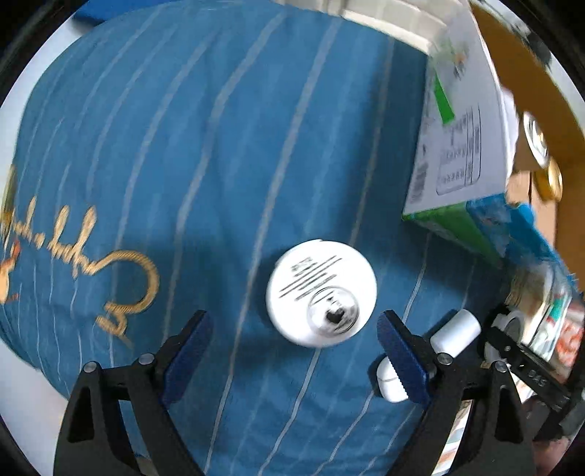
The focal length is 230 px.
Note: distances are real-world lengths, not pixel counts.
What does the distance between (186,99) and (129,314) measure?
230 mm

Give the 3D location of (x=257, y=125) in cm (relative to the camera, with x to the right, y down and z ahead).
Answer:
(-3.1, -11.3, 18.3)

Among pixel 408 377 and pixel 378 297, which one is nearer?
pixel 408 377

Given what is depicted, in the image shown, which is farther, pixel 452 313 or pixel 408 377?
pixel 452 313

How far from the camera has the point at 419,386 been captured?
2.43 inches

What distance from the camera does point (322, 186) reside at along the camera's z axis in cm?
18.8

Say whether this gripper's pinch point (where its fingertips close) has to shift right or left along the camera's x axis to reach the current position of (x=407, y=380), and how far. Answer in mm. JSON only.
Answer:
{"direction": "right", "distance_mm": 48}

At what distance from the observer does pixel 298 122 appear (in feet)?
0.607

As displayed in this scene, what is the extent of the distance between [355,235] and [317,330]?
0.086 meters

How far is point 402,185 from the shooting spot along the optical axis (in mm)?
191

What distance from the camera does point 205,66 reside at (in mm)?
176

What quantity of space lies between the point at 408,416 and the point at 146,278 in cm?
33.8

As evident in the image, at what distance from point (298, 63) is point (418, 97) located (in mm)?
143

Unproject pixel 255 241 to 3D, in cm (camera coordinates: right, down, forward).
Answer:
(-3.1, -0.7, 18.7)

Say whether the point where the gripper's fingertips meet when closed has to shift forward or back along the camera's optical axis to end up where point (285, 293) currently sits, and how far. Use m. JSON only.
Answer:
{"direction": "forward", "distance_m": 0.029}

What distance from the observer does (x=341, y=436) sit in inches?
7.98

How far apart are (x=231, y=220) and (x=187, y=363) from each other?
0.130 meters

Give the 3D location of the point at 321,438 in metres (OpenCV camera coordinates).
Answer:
(0.036, 0.230, 0.202)

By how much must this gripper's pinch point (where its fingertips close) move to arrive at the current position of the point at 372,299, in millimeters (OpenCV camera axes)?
(61, 3, 31)

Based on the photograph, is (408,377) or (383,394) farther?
(383,394)

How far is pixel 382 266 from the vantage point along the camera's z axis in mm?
194

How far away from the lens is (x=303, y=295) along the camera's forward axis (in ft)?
0.522

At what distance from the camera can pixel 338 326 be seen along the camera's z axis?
16.0 cm

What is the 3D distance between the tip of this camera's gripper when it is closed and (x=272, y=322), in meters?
0.069

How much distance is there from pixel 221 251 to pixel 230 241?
12 mm
